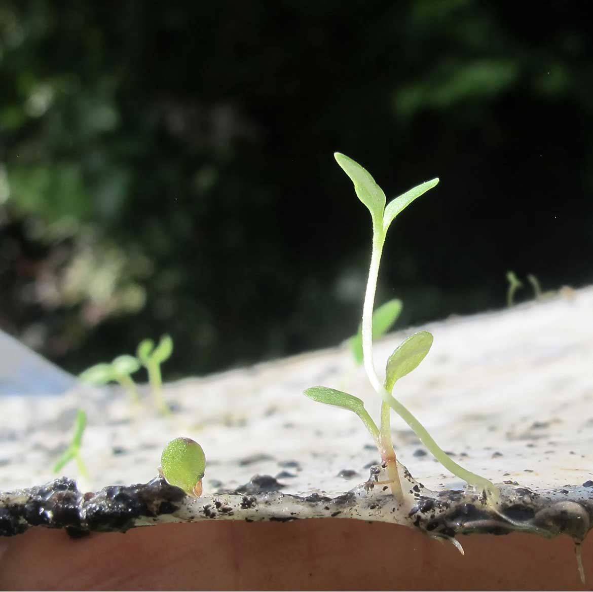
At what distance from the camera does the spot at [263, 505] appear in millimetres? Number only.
59
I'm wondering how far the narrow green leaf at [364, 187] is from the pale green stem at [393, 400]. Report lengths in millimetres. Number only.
16
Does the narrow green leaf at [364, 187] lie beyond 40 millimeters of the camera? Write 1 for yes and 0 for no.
1
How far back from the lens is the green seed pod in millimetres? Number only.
64
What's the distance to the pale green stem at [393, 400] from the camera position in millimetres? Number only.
60
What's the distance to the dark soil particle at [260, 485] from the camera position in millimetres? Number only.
67
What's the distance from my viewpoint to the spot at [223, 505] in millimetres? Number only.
60
